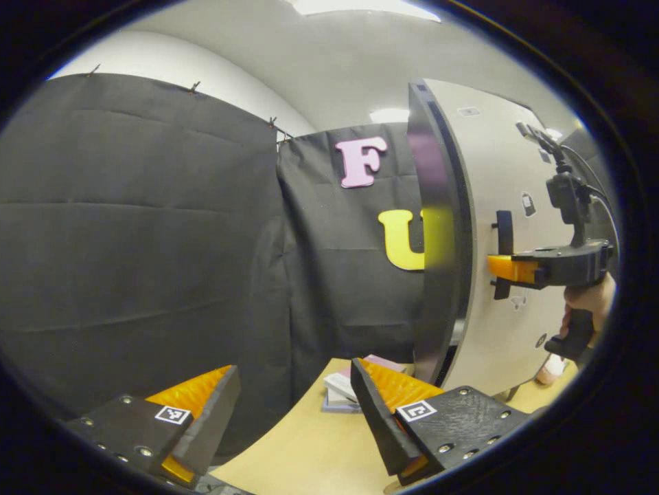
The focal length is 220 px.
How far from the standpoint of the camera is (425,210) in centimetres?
65.2

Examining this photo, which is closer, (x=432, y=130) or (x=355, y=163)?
(x=432, y=130)

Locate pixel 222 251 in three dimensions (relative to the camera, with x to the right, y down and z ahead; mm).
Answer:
(-433, 20, 818)

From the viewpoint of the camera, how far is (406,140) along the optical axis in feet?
3.43

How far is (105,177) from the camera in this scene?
0.38 m

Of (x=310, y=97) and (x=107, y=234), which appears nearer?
(x=107, y=234)

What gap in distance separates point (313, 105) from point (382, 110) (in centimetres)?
92.5

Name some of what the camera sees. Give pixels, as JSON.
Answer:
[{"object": "door", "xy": [495, 172]}, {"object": "wooden table", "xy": [300, 454]}, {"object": "handle", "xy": [504, 233]}]

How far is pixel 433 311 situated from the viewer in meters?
0.53

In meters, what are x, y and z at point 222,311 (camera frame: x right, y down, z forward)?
(-0.427, 0.301, 0.778)

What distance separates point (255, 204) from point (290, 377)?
113.1cm

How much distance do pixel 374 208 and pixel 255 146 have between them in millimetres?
746

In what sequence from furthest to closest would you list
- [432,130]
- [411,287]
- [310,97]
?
[310,97], [411,287], [432,130]

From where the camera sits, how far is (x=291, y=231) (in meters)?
1.14

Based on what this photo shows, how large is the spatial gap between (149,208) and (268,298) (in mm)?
697

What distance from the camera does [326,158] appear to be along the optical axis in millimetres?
1184

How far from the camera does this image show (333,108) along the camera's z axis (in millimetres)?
2430

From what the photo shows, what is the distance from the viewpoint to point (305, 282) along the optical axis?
3.625ft
